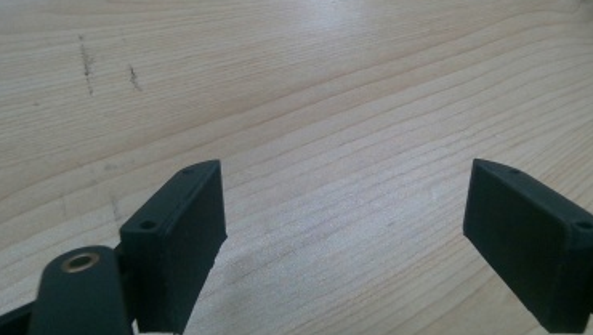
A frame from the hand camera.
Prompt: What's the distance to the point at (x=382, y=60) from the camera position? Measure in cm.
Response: ~20.0 centimeters

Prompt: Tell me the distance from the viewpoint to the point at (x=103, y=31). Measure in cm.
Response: ~19.3 centimeters

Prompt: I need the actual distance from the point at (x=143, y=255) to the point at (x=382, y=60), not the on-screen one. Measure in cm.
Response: ~17.3 centimeters

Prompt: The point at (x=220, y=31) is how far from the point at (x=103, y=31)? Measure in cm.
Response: ~6.3 centimeters

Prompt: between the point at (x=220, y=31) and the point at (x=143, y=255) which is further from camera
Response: The point at (x=220, y=31)

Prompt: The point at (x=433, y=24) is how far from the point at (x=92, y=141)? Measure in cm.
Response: ~20.6 centimeters

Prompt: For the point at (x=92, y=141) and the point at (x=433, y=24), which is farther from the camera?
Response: The point at (x=433, y=24)

